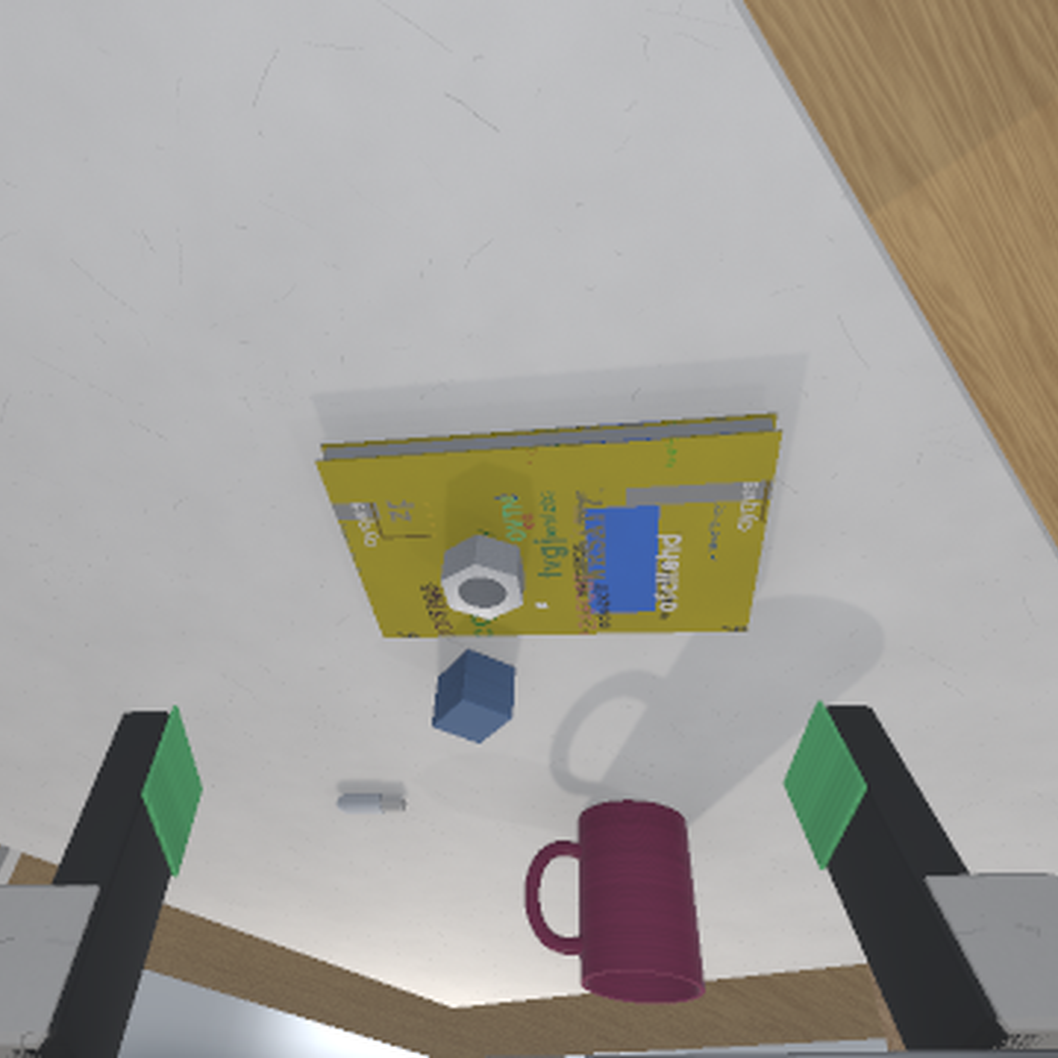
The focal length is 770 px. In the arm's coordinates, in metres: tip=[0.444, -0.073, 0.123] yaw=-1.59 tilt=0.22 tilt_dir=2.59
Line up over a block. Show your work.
Block: pixel (474, 697)
Going straight down, the gripper lands at: (525, 284)
Error right in the image: about -0.009 m
Error up in the image: about -0.210 m
Image right, in the arm's axes = (cos(yaw), sin(yaw)) = (cos(-1.59), sin(-1.59)) = (-0.019, -1.000)
Image up, in the arm's axes = (-sin(yaw), cos(yaw)) = (1.000, -0.019)
Move = error right * image right + error up * image up = -0.009 * (-0.019, -1.000) + (-0.210) * (1.000, -0.019) = (-0.210, 0.013) m
Target = tip + move = (0.444, -0.073) + (-0.210, 0.013) = (0.234, -0.060) m
Distance to move = sqrt((-0.210)^2 + 0.013^2) = 0.210 m
Lined up already (within 0.02 m)? 0.210 >= 0.02, so no
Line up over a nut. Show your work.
Nut: pixel (480, 592)
Going straight down, the gripper lands at: (525, 284)
Error right in the image: about -0.009 m
Error up in the image: about -0.136 m
Image right, in the arm's axes = (cos(yaw), sin(yaw)) = (cos(-1.59), sin(-1.59)) = (-0.019, -1.000)
Image up, in the arm's axes = (-sin(yaw), cos(yaw)) = (1.000, -0.019)
Move = error right * image right + error up * image up = -0.009 * (-0.019, -1.000) + (-0.136) * (1.000, -0.019) = (-0.136, 0.012) m
Target = tip + move = (0.444, -0.073) + (-0.136, 0.012) = (0.308, -0.061) m
Distance to move = sqrt((-0.136)^2 + 0.012^2) = 0.137 m
Lined up already (within 0.02 m)? 0.137 >= 0.02, so no
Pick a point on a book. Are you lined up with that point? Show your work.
Book: pixel (571, 521)
Going straight down, the gripper lands at: (525, 284)
Error right in the image: about 0.026 m
Error up in the image: about -0.098 m
Image right, in the arm's axes = (cos(yaw), sin(yaw)) = (cos(-1.59), sin(-1.59)) = (-0.019, -1.000)
Image up, in the arm's axes = (-sin(yaw), cos(yaw)) = (1.000, -0.019)
Move = error right * image right + error up * image up = 0.026 * (-0.019, -1.000) + (-0.098) * (1.000, -0.019) = (-0.098, -0.024) m
Target = tip + move = (0.444, -0.073) + (-0.098, -0.024) = (0.346, -0.097) m
Distance to move = sqrt((-0.098)^2 + (-0.024)^2) = 0.101 m
Lined up (within 0.02 m)? 0.101 >= 0.02, so no
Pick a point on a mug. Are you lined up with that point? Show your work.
Mug: pixel (627, 903)
Going straight down, the gripper lands at: (525, 284)
Error right in the image: about 0.092 m
Error up in the image: about -0.369 m
Image right, in the arm's axes = (cos(yaw), sin(yaw)) = (cos(-1.59), sin(-1.59)) = (-0.019, -1.000)
Image up, in the arm's axes = (-sin(yaw), cos(yaw)) = (1.000, -0.019)
Move = error right * image right + error up * image up = 0.092 * (-0.019, -1.000) + (-0.369) * (1.000, -0.019) = (-0.371, -0.085) m
Target = tip + move = (0.444, -0.073) + (-0.371, -0.085) = (0.073, -0.158) m
Distance to move = sqrt((-0.371)^2 + (-0.085)^2) = 0.381 m
Lined up (within 0.02 m)? 0.381 >= 0.02, so no
